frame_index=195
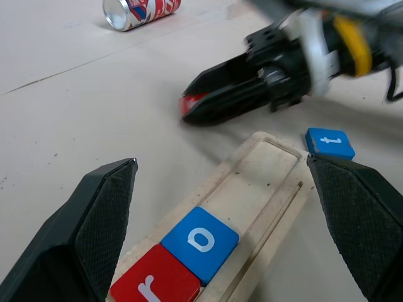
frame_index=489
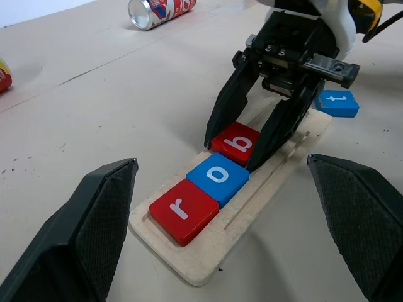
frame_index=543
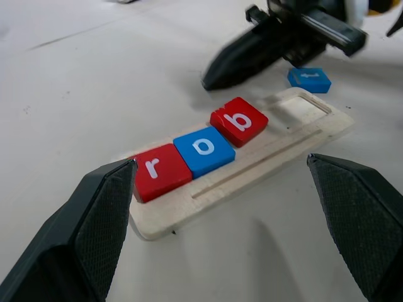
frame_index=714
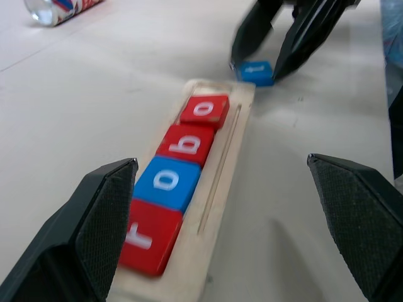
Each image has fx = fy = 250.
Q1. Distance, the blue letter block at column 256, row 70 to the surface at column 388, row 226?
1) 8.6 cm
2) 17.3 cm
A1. 2

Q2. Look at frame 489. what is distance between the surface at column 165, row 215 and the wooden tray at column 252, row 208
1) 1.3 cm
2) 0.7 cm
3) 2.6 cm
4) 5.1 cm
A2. 4

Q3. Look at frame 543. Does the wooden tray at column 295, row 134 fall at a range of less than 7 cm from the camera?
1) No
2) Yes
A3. 1

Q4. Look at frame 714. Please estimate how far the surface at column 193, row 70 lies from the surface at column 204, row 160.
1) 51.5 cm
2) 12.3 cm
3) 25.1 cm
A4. 2

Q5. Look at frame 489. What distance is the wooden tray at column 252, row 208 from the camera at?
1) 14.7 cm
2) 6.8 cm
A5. 1

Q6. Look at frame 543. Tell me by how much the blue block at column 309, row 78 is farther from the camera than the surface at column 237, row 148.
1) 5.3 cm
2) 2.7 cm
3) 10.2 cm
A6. 1

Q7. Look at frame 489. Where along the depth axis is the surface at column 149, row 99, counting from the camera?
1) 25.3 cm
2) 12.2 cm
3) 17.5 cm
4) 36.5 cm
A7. 1

